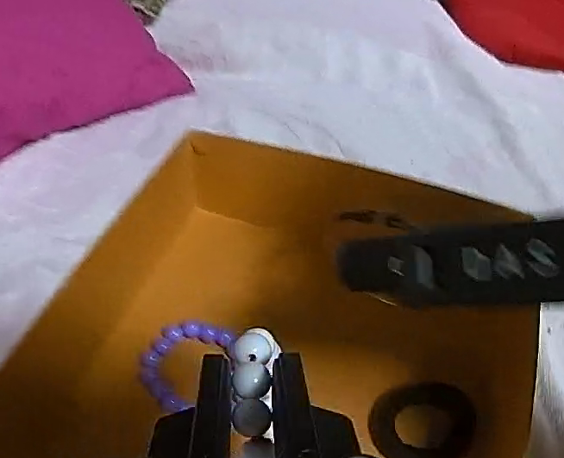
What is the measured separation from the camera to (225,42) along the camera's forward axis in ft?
1.960

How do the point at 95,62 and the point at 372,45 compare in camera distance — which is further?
the point at 372,45

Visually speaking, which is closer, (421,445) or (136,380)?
(421,445)

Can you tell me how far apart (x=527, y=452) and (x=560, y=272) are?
0.101 m

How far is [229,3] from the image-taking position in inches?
24.12

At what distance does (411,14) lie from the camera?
24.93 inches

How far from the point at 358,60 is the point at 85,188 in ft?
1.157

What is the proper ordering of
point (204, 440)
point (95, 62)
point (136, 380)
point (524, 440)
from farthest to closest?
point (95, 62) > point (136, 380) > point (524, 440) > point (204, 440)

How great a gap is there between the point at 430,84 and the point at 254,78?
0.196 meters

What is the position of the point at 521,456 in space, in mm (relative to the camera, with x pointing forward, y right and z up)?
(167, 89, -82)

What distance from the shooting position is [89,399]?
9.27 inches

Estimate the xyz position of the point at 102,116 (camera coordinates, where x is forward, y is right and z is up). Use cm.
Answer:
(45.4, -16.2, 10.3)

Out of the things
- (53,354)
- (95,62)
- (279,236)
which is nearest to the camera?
(53,354)

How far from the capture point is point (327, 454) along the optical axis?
0.281 feet

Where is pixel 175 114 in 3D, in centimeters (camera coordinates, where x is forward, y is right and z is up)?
(47.9, -9.8, 10.7)

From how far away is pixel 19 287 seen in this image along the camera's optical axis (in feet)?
0.966

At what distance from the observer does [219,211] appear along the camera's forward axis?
0.332 m

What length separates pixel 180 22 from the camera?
60.0cm

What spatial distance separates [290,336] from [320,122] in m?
0.257

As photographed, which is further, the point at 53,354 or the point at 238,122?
the point at 238,122

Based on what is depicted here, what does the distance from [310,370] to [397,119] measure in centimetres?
31.3

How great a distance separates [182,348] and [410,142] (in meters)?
0.294

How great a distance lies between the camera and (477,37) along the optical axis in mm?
788
